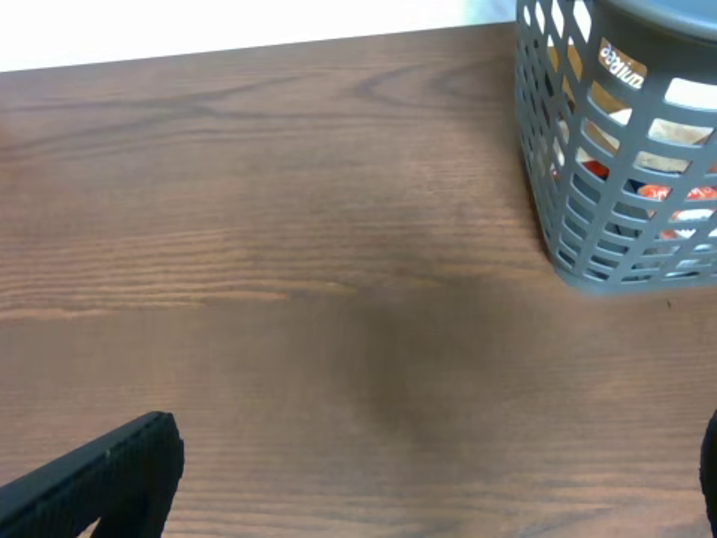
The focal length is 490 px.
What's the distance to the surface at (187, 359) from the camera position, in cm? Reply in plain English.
The surface at (187, 359) appears at a camera distance of 41.5 cm.
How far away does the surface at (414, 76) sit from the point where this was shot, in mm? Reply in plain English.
Along the camera's viewing axis, the surface at (414, 76) is 547 mm out.
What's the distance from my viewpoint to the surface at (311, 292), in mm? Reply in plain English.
The distance from the camera to the surface at (311, 292) is 428 mm.
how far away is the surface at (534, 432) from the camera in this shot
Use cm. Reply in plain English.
From the viewpoint of this photo, the surface at (534, 432) is 34.1 cm away.
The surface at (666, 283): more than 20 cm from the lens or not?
Yes.
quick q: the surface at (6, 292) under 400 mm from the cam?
No.
